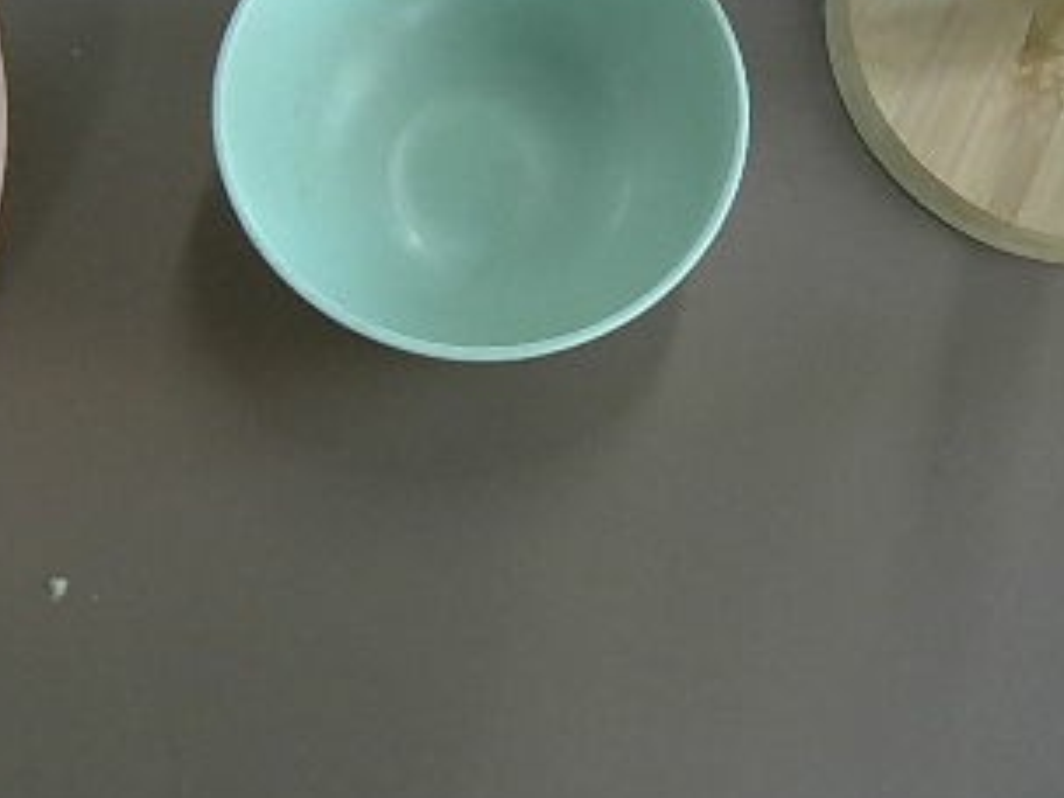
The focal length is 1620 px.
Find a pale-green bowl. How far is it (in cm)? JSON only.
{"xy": [481, 92], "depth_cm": 46.0}
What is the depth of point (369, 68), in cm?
44.7
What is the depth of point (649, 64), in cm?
44.5
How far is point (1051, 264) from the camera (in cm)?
48.1
